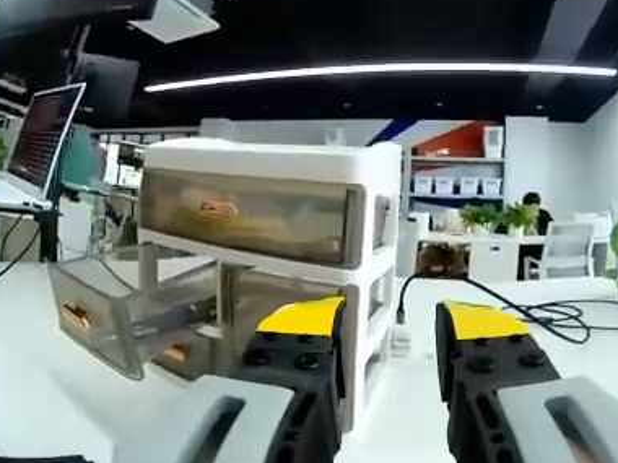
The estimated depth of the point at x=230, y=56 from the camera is 4.06 meters.
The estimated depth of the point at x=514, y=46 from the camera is 2.82 meters.
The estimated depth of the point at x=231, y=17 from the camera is 3.16 meters.
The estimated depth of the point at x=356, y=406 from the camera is 0.24 meters.
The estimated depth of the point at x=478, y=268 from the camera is 2.65 meters.
